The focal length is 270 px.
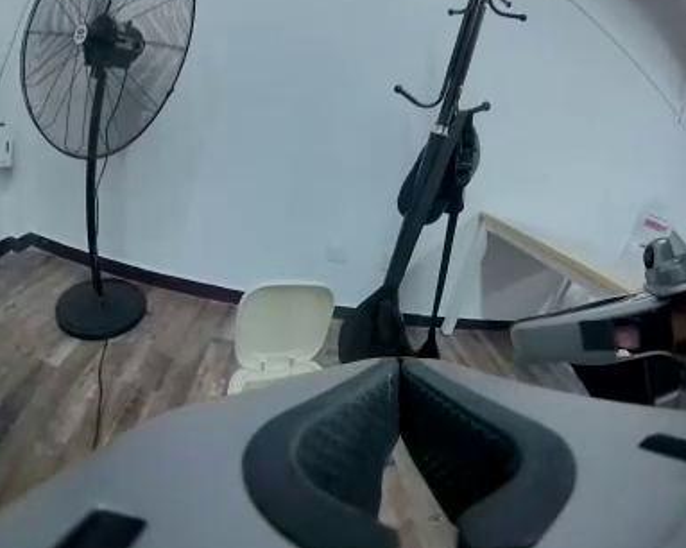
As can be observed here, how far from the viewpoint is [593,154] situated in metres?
1.206

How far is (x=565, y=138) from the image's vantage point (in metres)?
1.157

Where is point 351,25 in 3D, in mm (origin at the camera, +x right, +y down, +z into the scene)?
(-9, -1071, 898)

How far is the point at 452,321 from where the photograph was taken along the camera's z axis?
1625 mm

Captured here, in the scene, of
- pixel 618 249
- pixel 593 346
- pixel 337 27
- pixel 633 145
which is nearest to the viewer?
pixel 593 346

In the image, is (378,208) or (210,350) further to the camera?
(378,208)

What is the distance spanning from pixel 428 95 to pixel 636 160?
1.882 metres

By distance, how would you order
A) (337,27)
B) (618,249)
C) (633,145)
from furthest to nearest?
1. (618,249)
2. (633,145)
3. (337,27)

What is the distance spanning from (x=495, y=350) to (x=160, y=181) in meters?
2.075

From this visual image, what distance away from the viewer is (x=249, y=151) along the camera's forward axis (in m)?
1.136

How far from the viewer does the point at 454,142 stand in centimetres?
57.0

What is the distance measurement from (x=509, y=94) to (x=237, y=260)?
5.448 ft

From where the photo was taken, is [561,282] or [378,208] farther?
[561,282]

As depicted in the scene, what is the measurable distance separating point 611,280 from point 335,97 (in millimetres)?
1291

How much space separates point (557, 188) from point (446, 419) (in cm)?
186.8

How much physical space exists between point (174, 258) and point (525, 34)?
2208mm

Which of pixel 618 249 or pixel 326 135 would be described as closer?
pixel 326 135

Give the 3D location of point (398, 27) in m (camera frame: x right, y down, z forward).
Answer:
(0.205, -1.101, 0.902)

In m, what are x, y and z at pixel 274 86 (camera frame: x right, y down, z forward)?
(-0.327, -0.789, 1.014)

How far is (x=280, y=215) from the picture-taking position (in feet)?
4.194

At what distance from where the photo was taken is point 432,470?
8.4 centimetres

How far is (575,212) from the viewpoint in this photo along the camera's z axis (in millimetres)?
1389

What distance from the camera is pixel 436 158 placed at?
610 millimetres
